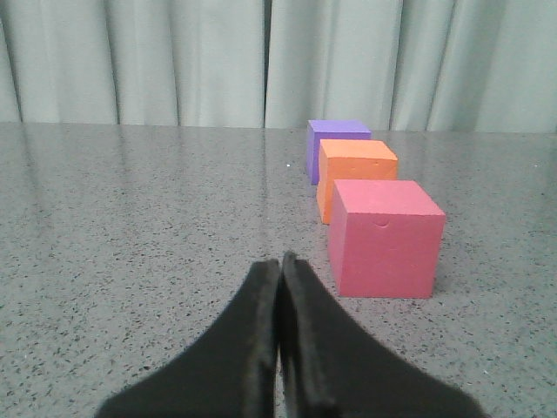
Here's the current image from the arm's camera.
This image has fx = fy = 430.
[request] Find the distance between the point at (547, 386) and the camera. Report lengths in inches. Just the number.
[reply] 8
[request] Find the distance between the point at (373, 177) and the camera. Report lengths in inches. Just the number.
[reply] 14
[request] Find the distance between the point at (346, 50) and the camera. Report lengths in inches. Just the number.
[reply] 27
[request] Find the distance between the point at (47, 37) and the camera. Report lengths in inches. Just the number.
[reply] 25
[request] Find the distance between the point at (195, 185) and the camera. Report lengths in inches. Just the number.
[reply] 18
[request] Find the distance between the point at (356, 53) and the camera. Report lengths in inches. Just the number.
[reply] 27
